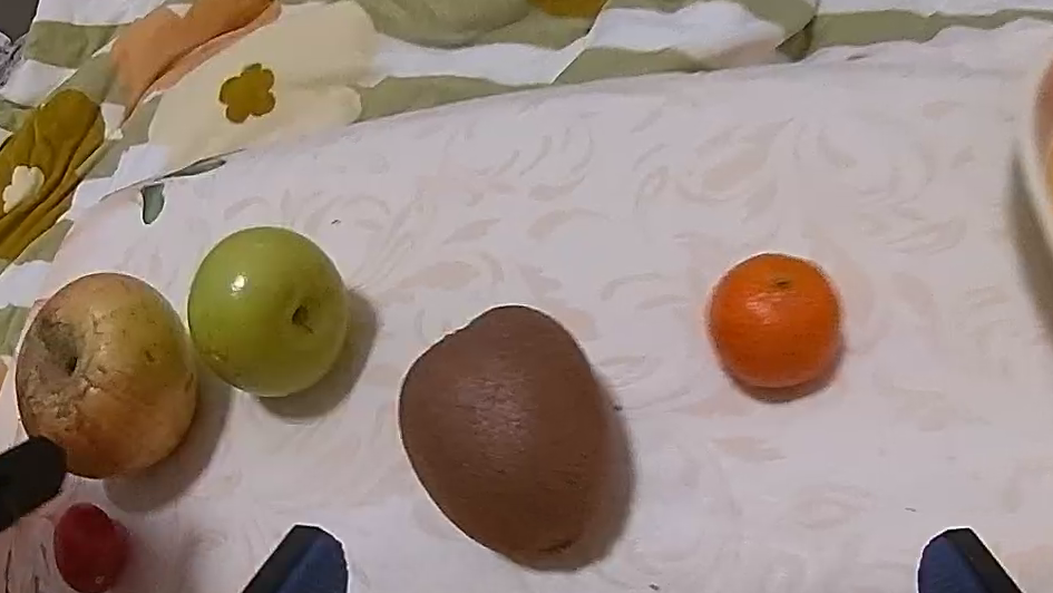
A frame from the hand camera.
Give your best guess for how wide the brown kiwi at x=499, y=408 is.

2.0 in

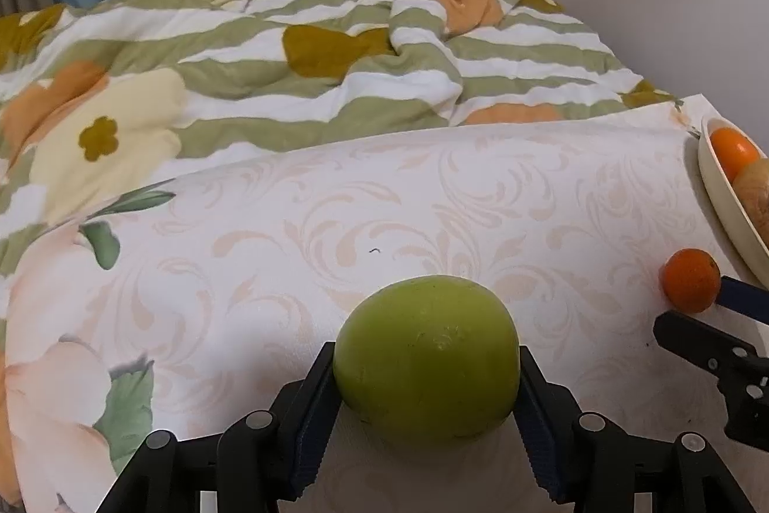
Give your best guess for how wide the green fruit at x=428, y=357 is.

2.0 in

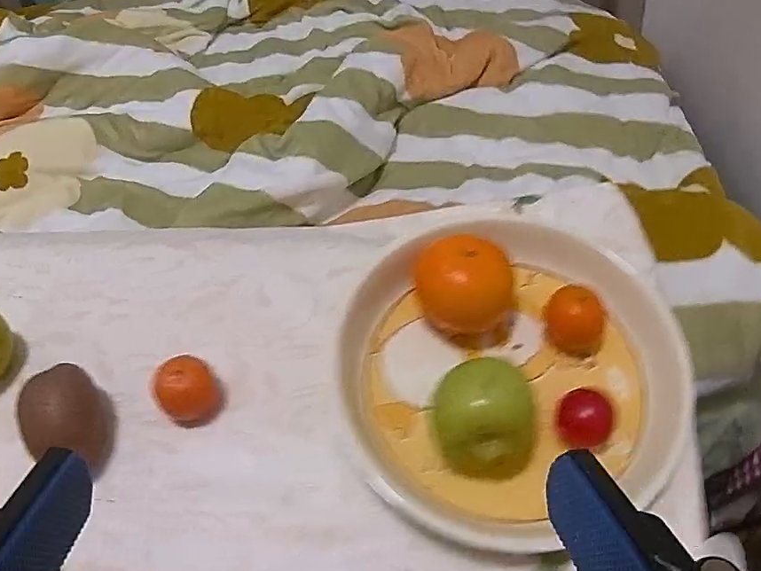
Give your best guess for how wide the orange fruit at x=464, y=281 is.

2.2 in

